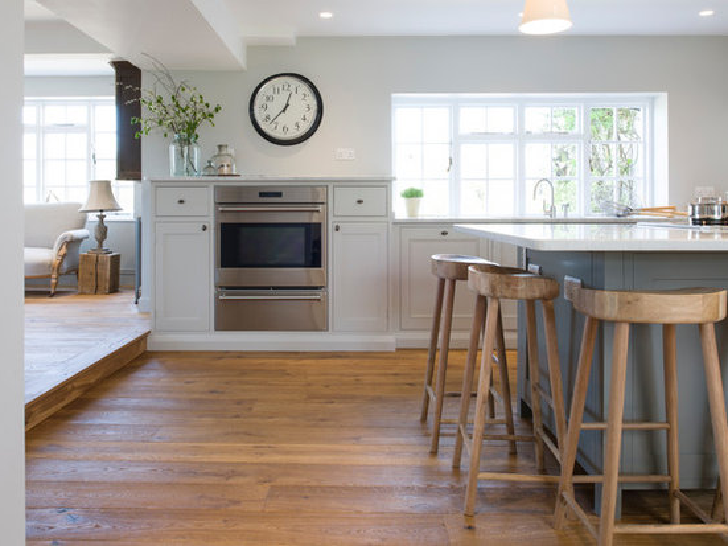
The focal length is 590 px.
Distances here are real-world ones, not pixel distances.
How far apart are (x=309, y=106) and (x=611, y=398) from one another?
3725 millimetres

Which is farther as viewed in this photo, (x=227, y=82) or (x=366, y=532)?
(x=227, y=82)

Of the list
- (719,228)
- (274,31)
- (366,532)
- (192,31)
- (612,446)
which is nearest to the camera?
(612,446)

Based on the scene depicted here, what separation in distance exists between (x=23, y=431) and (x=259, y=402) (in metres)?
1.62

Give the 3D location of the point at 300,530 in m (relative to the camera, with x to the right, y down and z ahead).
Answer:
(-0.18, 0.72, 1.65)

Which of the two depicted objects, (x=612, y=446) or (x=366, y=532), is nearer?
(x=612, y=446)

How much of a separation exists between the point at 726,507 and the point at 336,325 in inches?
113

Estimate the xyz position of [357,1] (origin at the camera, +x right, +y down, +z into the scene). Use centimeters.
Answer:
(-4, -179, 389)

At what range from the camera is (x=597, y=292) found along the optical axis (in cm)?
141

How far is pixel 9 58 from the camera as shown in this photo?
1221mm

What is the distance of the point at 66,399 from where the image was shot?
283 cm

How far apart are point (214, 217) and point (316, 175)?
37.7 inches

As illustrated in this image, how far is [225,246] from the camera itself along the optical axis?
13.2 ft

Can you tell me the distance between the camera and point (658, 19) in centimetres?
418

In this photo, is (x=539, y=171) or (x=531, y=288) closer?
(x=531, y=288)

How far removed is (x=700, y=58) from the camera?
4563 millimetres

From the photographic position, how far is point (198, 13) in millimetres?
3391

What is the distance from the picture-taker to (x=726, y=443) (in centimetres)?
140

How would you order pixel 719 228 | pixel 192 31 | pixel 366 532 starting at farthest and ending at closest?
pixel 192 31 > pixel 719 228 > pixel 366 532

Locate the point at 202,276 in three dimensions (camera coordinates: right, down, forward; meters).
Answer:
(-1.09, 0.03, 4.01)

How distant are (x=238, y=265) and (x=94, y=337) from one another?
1.03 metres

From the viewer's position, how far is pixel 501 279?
5.65ft

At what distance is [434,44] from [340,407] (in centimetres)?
310
